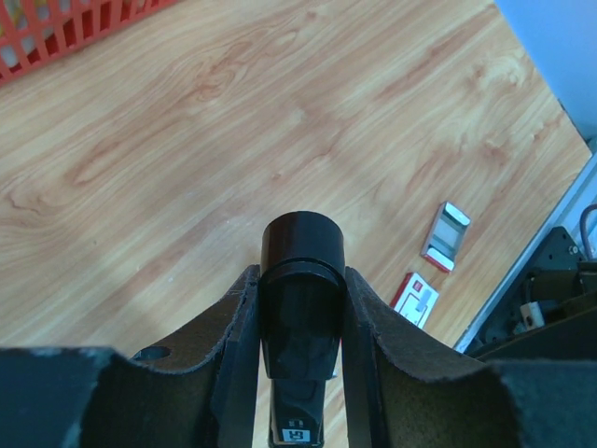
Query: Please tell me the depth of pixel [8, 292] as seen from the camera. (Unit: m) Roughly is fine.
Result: 0.29
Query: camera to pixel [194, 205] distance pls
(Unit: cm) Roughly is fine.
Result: 35
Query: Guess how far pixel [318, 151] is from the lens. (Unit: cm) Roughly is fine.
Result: 40
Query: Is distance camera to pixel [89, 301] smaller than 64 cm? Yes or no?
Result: yes
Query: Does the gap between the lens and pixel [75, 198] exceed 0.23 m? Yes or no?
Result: yes
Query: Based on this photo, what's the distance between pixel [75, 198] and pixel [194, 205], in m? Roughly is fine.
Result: 0.09
